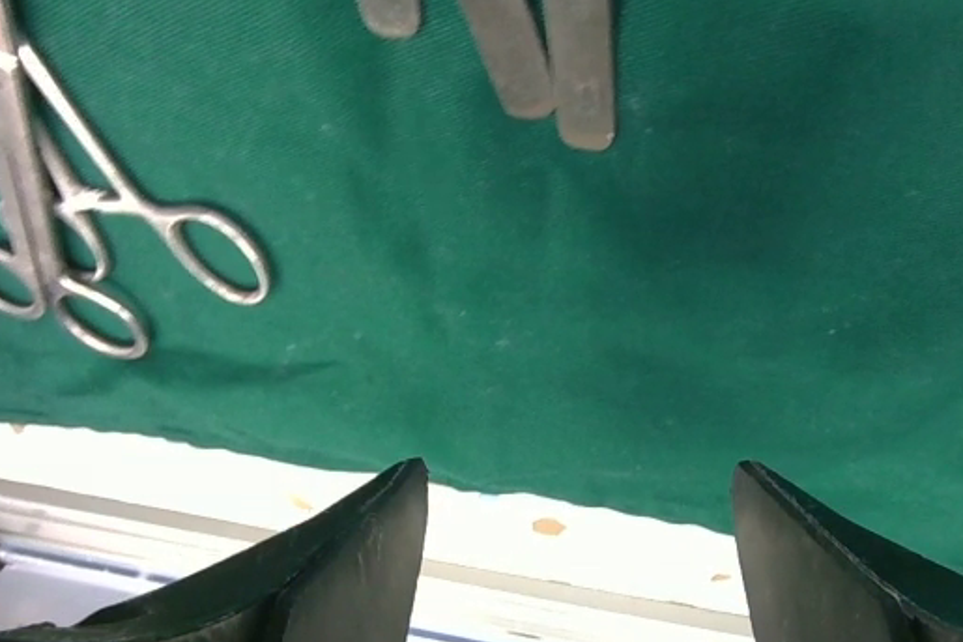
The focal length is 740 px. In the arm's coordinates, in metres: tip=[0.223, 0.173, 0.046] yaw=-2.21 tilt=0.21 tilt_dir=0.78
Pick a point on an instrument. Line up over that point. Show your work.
Instrument: pixel (28, 163)
Going straight down, the gripper lands at: (611, 347)
Gap right in the image ≈ -0.132 m
Gap up in the image ≈ 0.035 m
Image right, in the arm's axes = (cos(yaw), sin(yaw)) = (cos(-2.21), sin(-2.21)) = (-0.597, -0.803)
Image up, in the arm's axes = (-sin(yaw), cos(yaw)) = (0.803, -0.597)
Move = gap right * image right + gap up * image up = -0.132 * (-0.597, -0.803) + 0.035 * (0.803, -0.597) = (0.107, 0.085) m
Goal = tip + move = (0.223, 0.173) + (0.107, 0.085) = (0.330, 0.258) m
Distance to move = sqrt(0.107^2 + 0.085^2) = 0.137 m
Lined up before moving (within 0.02 m)? 0.137 >= 0.02, so no
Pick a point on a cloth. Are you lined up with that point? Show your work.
Cloth: pixel (859, 257)
Going straight down, the gripper lands at: (611, 347)
Gap right in the image ≈ 0.047 m
Gap up in the image ≈ 0.035 m
Image right, in the arm's axes = (cos(yaw), sin(yaw)) = (cos(-2.21), sin(-2.21)) = (-0.597, -0.803)
Image up, in the arm's axes = (-sin(yaw), cos(yaw)) = (0.803, -0.597)
Move = gap right * image right + gap up * image up = 0.047 * (-0.597, -0.803) + 0.035 * (0.803, -0.597) = (0.000, -0.059) m
Goal = tip + move = (0.223, 0.173) + (0.000, -0.059) = (0.223, 0.114) m
Distance to move = sqrt(0.000^2 + (-0.059)^2) = 0.059 m
Lined up (within 0.02 m)? 0.059 >= 0.02, so no
